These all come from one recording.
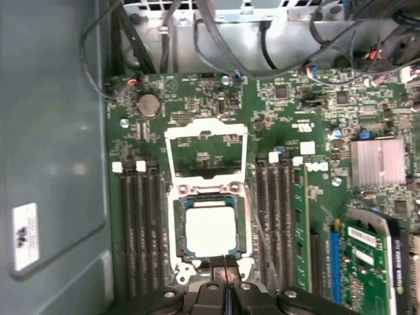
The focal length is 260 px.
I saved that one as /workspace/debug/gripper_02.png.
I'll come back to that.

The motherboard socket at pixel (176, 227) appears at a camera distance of 23.9 cm.
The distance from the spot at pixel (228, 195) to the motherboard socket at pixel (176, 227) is 5.5 cm.
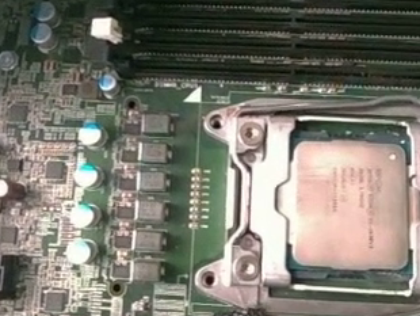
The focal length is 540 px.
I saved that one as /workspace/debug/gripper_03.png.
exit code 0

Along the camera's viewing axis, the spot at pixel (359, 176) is 18.5 cm out.
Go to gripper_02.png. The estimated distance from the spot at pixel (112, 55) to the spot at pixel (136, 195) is 13.8 cm.
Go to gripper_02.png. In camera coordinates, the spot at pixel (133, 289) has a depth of 23.7 cm.
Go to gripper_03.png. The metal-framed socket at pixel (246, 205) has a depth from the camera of 18.8 cm.
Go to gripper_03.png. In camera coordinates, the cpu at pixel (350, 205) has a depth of 18.4 cm.
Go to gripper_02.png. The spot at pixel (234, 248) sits 23.4 cm from the camera.
